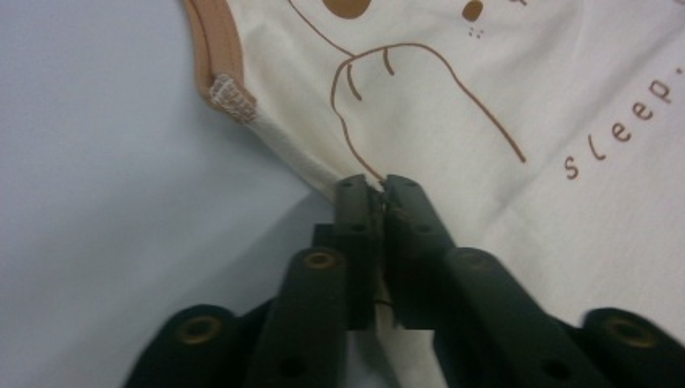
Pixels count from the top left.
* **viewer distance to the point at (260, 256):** 10.4cm
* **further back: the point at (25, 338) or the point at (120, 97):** The point at (120, 97)
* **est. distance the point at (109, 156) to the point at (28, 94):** 3.6cm
